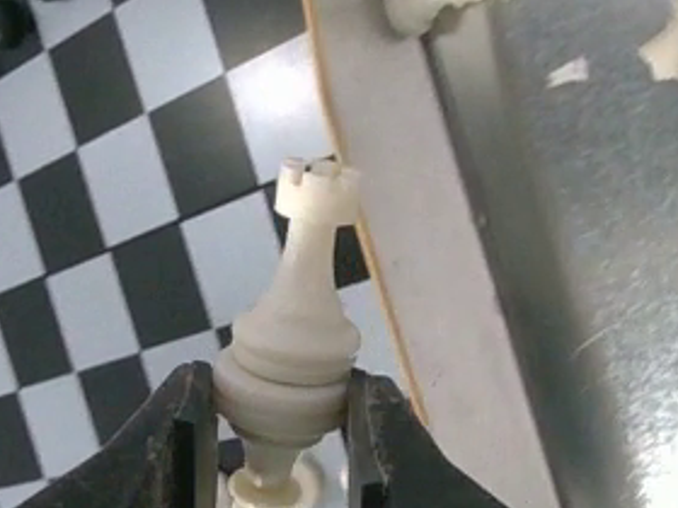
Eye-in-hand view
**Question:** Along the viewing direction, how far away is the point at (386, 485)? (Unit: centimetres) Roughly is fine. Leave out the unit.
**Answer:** 10

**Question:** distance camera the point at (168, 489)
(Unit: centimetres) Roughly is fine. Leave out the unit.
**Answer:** 11

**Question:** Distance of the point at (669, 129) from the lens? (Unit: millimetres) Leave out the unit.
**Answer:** 235

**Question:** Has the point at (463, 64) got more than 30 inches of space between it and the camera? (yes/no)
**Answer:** no

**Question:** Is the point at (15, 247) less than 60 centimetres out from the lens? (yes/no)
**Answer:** yes

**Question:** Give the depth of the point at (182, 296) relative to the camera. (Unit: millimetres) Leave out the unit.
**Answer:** 306

